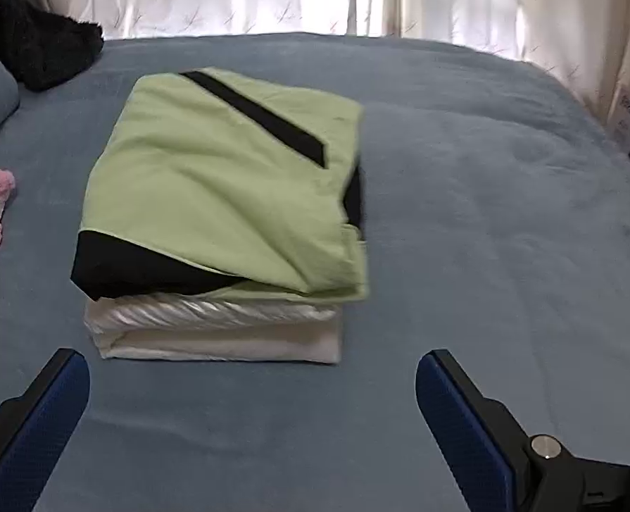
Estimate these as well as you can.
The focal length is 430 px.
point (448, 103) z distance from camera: 88 cm.
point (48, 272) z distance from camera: 51 cm.
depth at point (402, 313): 53 cm.
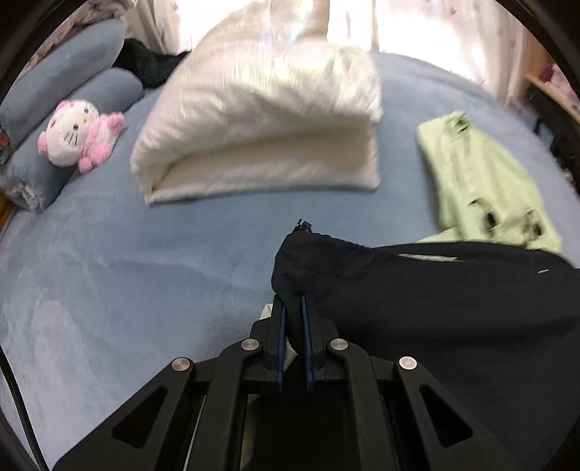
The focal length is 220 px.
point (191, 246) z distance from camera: 20 cm.
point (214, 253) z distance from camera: 19 cm.
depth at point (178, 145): 17 cm.
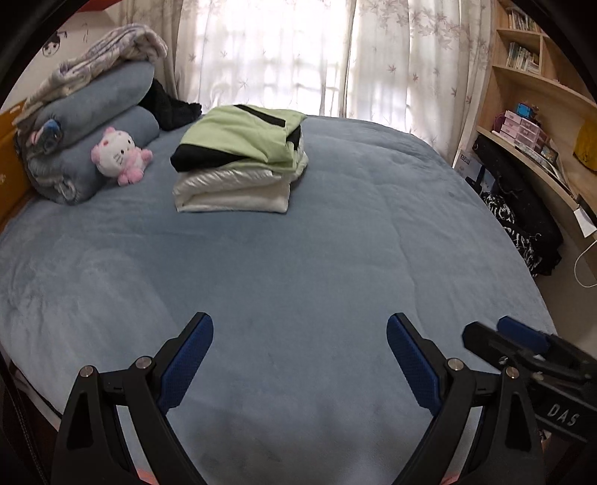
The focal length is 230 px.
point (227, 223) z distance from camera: 47 cm.
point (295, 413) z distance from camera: 22 cm.
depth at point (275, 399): 24 cm.
